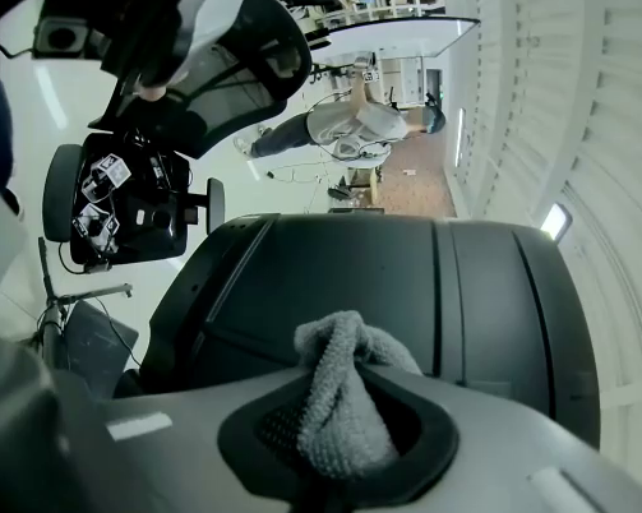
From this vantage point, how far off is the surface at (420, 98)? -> Depth: 304.3 centimetres.
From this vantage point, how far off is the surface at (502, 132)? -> Depth: 182.7 centimetres.
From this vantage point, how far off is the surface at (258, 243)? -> Depth: 37.4 centimetres.
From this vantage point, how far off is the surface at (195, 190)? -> Depth: 126.9 centimetres.
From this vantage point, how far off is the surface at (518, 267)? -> Depth: 19.8 centimetres.
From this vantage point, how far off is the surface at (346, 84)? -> Depth: 319.1 centimetres.
